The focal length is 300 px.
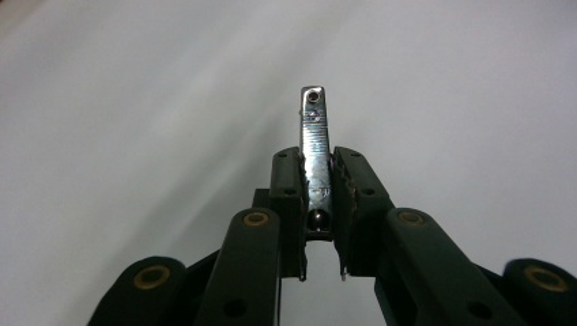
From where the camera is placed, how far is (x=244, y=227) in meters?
0.068

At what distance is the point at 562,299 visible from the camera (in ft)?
0.171

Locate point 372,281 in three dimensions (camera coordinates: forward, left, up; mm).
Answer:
(147, -42, -59)

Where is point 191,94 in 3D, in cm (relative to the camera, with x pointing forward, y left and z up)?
(16.4, 5.4, 3.8)

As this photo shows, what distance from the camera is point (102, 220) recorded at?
5.93 inches

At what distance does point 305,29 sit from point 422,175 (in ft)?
0.350

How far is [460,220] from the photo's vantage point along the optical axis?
154 mm

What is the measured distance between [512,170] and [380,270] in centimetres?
13.1

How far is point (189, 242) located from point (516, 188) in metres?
0.175

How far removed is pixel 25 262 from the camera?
14.6cm

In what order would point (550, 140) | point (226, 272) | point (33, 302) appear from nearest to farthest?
1. point (226, 272)
2. point (33, 302)
3. point (550, 140)

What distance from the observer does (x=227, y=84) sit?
0.166 meters

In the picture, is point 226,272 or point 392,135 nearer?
point 226,272

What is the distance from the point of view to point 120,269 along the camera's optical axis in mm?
146

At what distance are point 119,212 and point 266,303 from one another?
132 millimetres

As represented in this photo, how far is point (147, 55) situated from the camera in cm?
16.8

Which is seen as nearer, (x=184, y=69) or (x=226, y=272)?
(x=226, y=272)

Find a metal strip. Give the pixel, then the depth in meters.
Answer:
(316, 152), 0.091 meters
